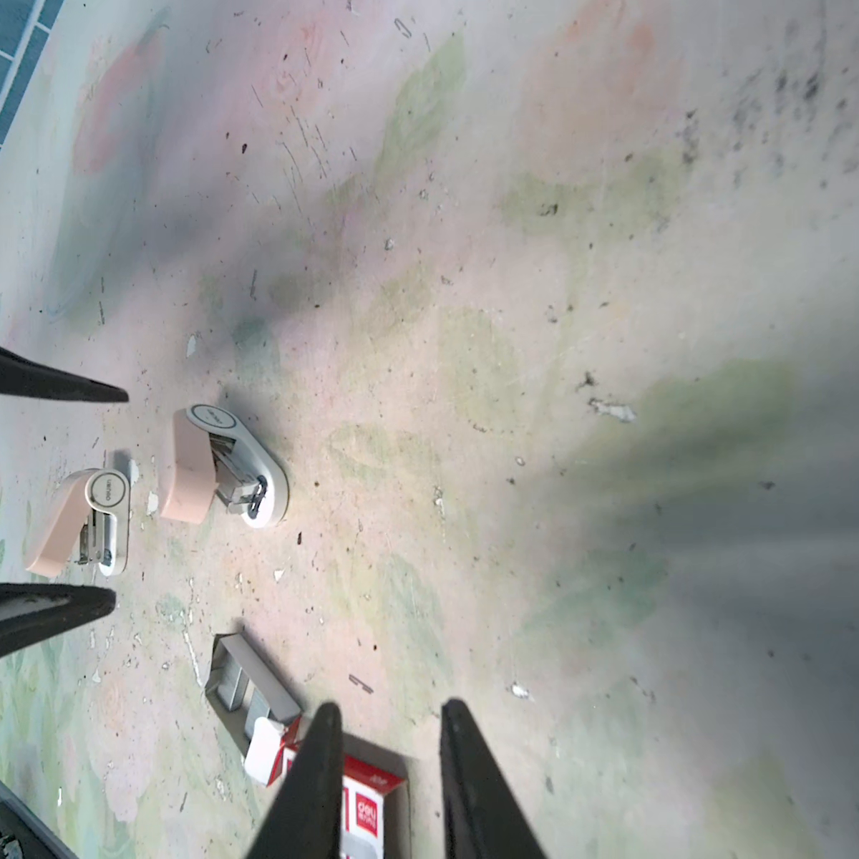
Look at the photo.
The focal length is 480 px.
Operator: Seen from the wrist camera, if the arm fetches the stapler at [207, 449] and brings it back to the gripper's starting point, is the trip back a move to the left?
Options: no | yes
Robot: no
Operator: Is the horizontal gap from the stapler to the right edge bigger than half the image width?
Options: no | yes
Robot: yes
